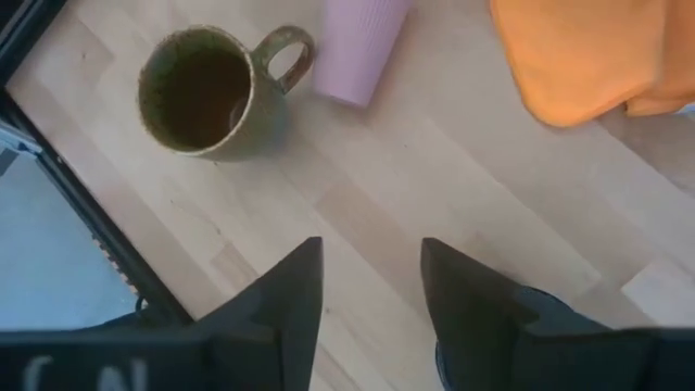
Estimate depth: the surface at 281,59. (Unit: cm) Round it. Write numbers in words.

thirty-eight centimetres

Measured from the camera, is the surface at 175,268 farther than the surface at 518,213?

yes

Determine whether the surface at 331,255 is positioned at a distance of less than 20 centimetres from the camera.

no

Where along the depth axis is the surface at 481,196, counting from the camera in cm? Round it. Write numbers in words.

thirty-three centimetres

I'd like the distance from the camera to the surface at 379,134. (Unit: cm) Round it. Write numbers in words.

thirty-five centimetres

